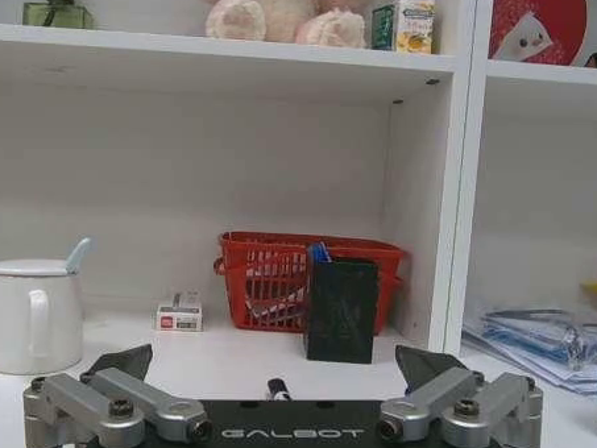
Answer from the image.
- Is the spot at pixel (430, 193) farther from the camera than the spot at pixel (376, 175), or is it the other way around? Tell me briefly.
- the spot at pixel (376, 175)
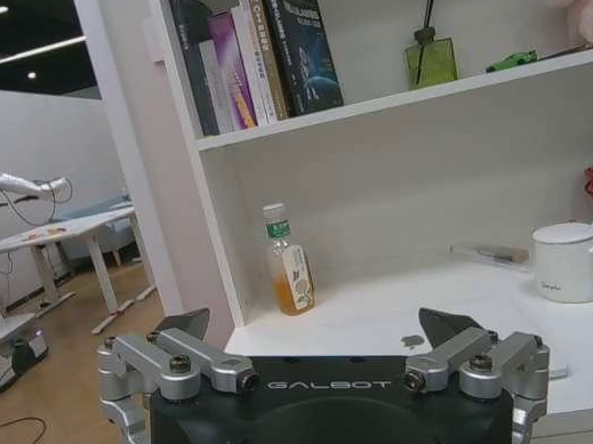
- Is the spot at pixel (296, 306) farther from the camera than the spot at pixel (136, 143), or is it the other way around? Tell me briefly.
- the spot at pixel (136, 143)
